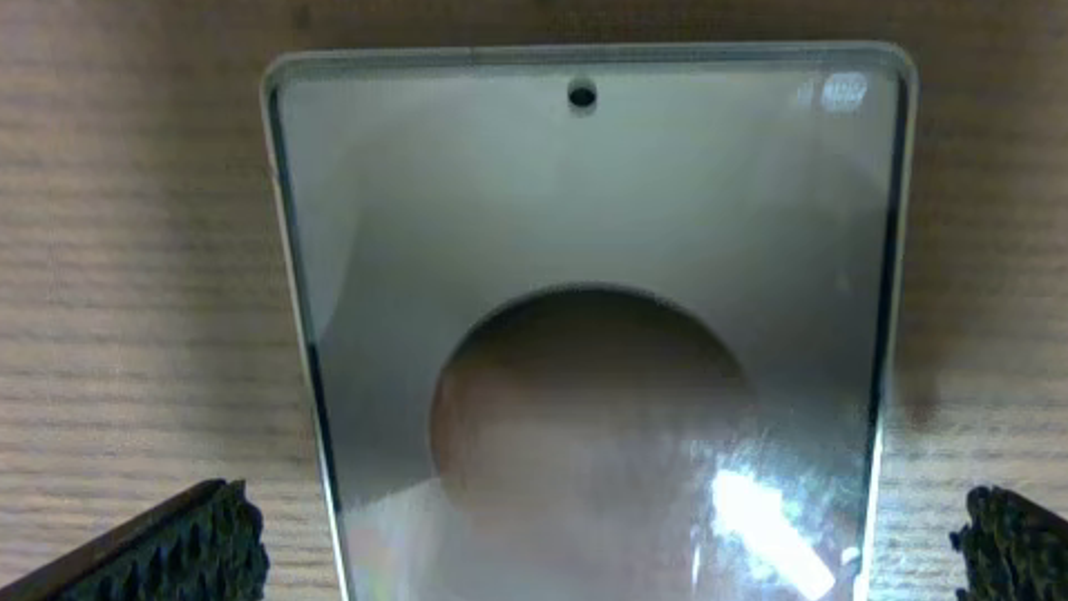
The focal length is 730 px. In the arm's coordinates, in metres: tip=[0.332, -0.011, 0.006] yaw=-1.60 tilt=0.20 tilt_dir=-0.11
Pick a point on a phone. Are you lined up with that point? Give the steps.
Phone: at (584, 360)
Where the gripper would land: (616, 490)
Error right in the image ≈ -0.005 m
Error up in the image ≈ 0.021 m
Image right, in the arm's axes = (cos(yaw), sin(yaw)) = (cos(-1.60), sin(-1.60)) = (-0.029, -1.000)
Image up, in the arm's axes = (-sin(yaw), cos(yaw)) = (1.000, -0.029)
Move = error right * image right + error up * image up = -0.005 * (-0.029, -1.000) + 0.021 * (1.000, -0.029) = (0.021, 0.004) m
Target = tip + move = (0.332, -0.011) + (0.021, 0.004) = (0.353, -0.007) m
Length of the move = sqrt(0.021^2 + 0.004^2) = 0.021 m
Lined up (within 0.02 m)? 0.021 >= 0.02, so no
